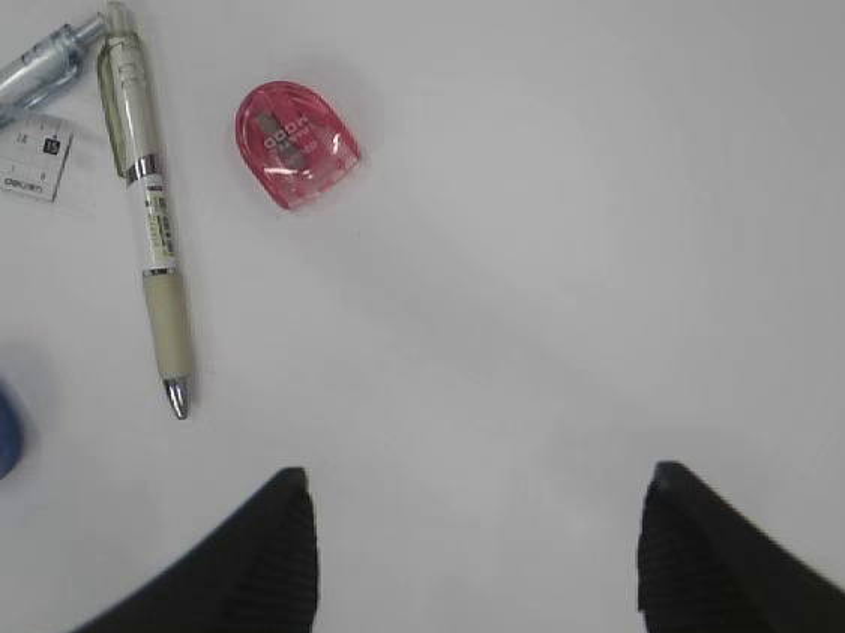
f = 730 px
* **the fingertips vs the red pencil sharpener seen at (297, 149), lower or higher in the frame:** lower
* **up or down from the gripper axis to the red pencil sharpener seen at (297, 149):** up
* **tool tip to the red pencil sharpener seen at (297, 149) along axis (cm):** 17.2
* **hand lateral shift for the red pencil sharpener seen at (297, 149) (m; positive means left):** +0.061
